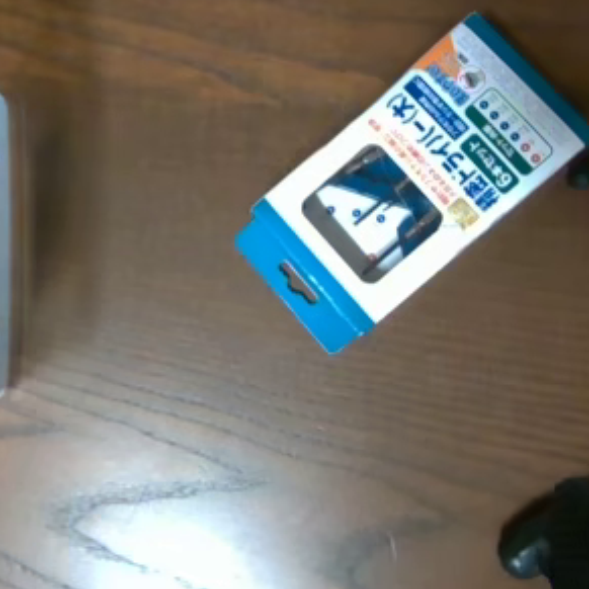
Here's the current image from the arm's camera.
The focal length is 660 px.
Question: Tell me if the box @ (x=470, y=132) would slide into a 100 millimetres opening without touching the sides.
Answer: yep

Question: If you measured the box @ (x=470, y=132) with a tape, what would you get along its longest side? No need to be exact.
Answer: It's about 148 millimetres long.

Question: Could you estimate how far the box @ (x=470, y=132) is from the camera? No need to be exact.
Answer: It's 281 millimetres away.

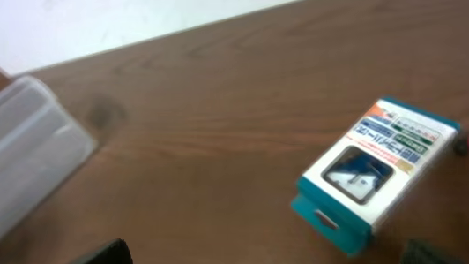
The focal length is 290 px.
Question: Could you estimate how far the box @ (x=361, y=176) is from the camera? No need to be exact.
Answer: It's 251 millimetres away.

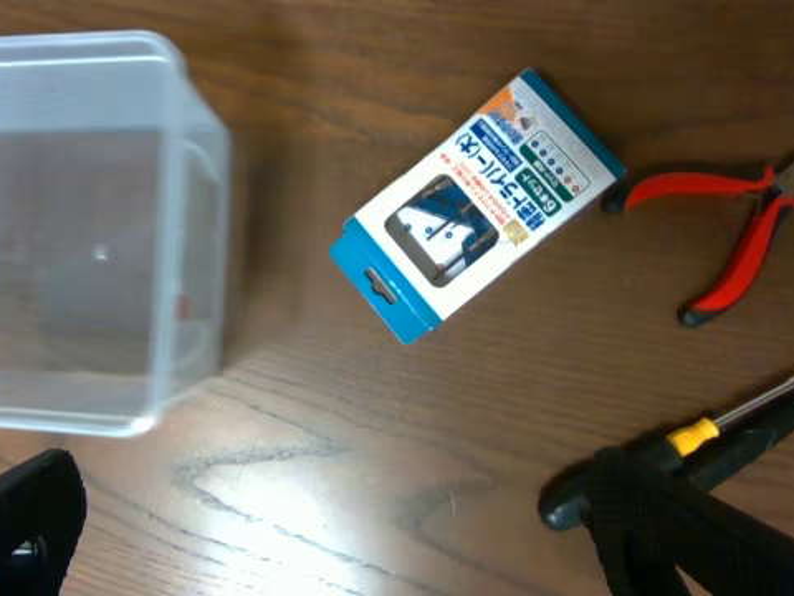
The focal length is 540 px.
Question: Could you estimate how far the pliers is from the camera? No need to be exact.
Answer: It's 272 millimetres away.

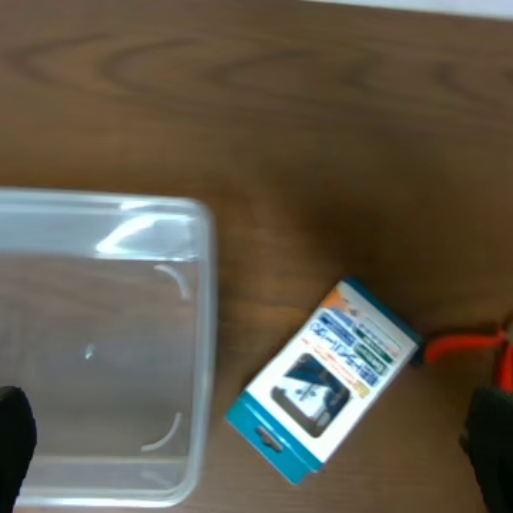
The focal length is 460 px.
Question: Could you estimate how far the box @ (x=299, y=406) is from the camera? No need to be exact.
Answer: It's 343 millimetres away.

